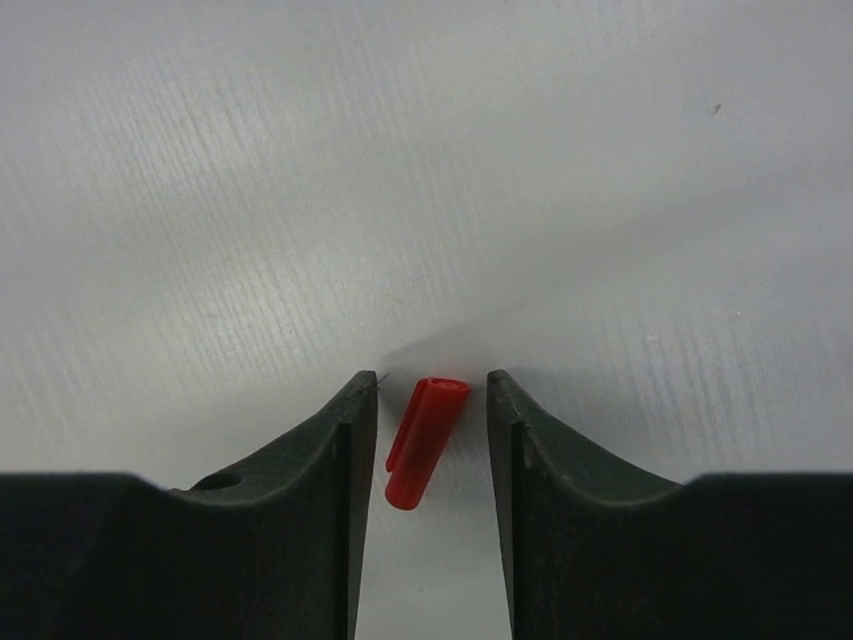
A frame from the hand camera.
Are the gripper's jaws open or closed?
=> The jaws are open, with a gap between them.
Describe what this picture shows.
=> A small red pen cap with a clip lies on a pale surface between two dark gripper jaws.
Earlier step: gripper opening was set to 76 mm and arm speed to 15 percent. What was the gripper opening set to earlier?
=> The gripper opening was set to 76 mm.
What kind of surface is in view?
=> It is a plain, pale grey or white surface with faint streaks of light on it.
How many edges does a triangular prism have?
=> Nine edges
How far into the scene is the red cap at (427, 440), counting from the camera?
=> Roughly 6 in.
